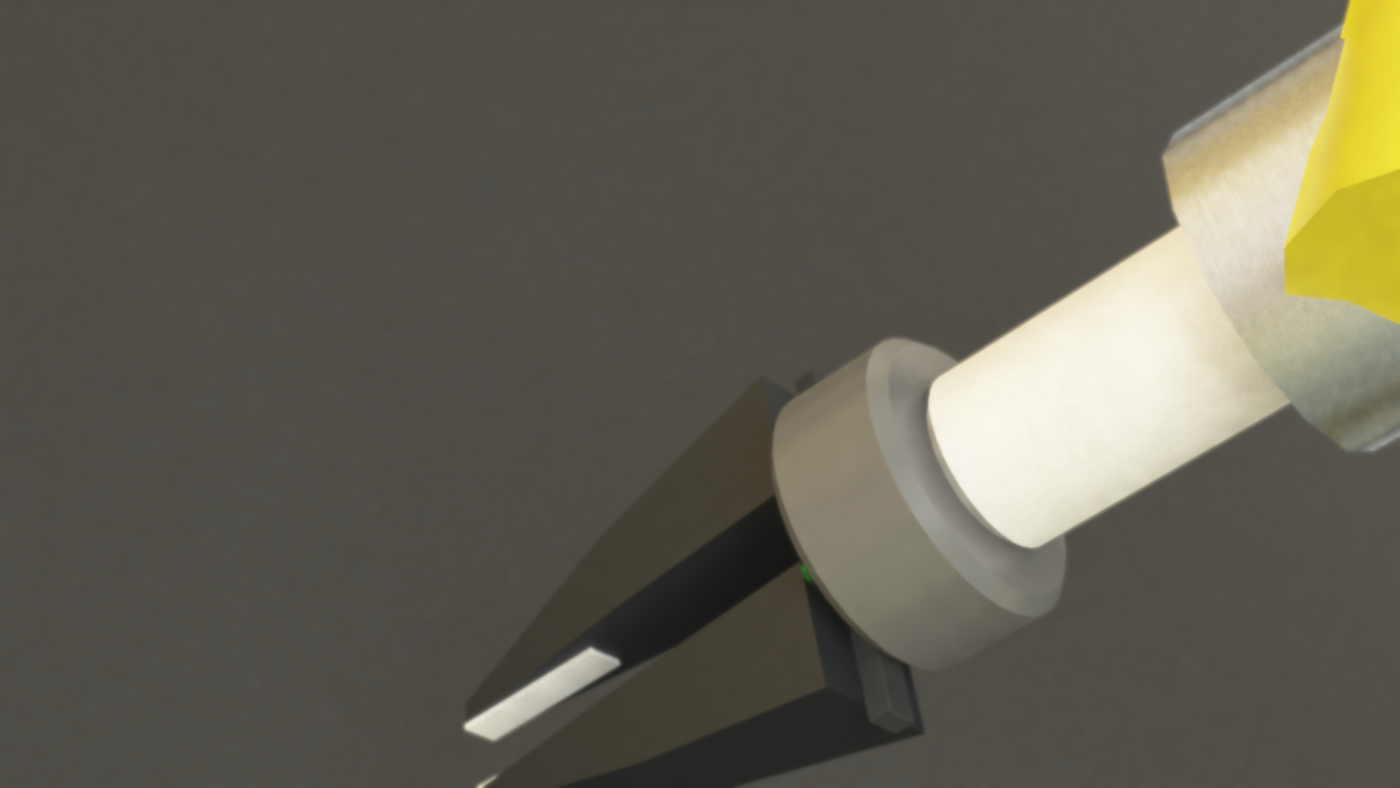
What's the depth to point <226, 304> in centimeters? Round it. Maybe 79 cm.
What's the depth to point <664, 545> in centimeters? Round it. Maybe 54 cm.
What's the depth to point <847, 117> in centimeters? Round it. Maybe 83 cm.
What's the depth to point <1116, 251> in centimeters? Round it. Maybe 80 cm.
